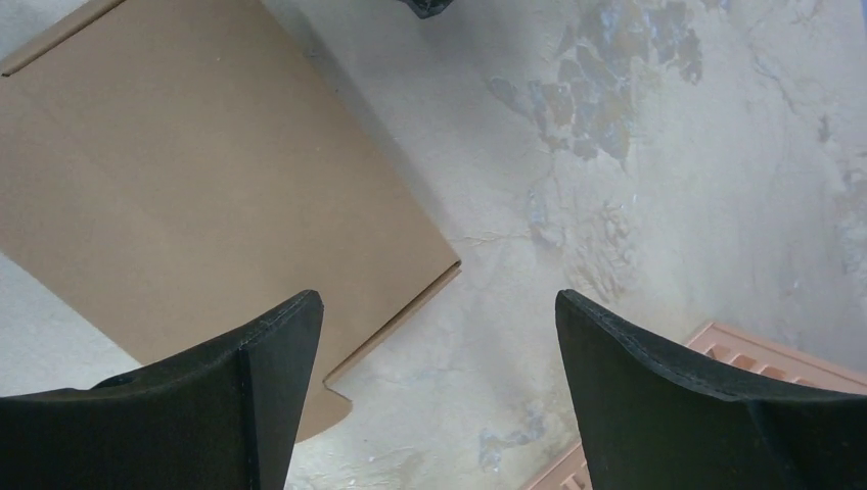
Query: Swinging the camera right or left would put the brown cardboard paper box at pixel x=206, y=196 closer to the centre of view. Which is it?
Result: left
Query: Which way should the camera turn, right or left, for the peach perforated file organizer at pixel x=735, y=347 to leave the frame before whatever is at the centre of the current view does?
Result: left
